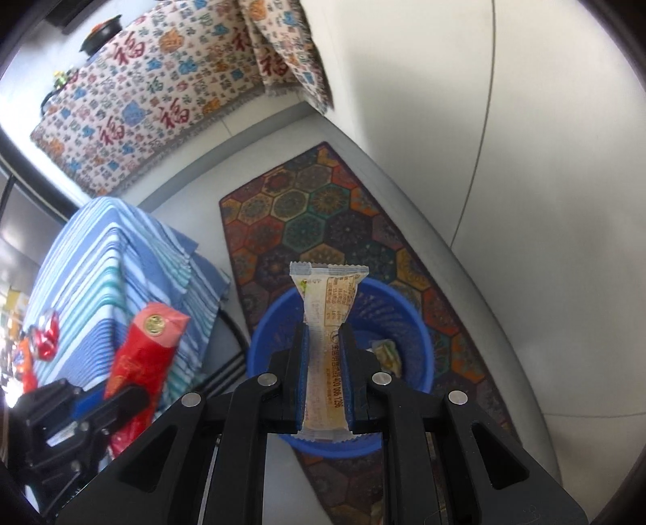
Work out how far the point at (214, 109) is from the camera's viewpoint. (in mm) 738 mm
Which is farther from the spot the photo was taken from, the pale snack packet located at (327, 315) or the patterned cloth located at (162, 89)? the patterned cloth
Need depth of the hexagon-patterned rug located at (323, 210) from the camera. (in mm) 715 mm
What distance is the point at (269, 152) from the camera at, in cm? 91 cm
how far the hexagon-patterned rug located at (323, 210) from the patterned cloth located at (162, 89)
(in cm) 74 cm
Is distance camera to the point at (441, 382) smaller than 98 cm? yes
